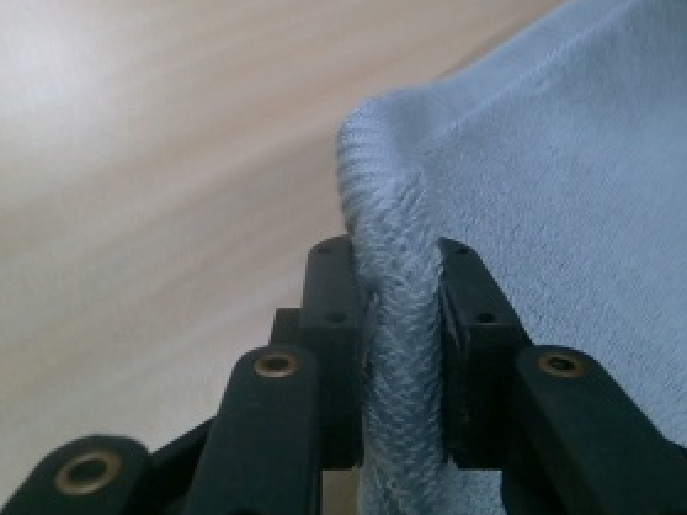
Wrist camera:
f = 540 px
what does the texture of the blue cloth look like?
soft and fuzzy
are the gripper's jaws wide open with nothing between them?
no, they're holding part of the cloth.
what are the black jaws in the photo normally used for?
gripping and holding things
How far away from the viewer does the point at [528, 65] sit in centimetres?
The point at [528, 65] sits about 22.7 cm away.
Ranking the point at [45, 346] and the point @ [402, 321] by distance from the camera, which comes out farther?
The more distant is the point at [45, 346].
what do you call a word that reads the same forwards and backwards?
a palindrome
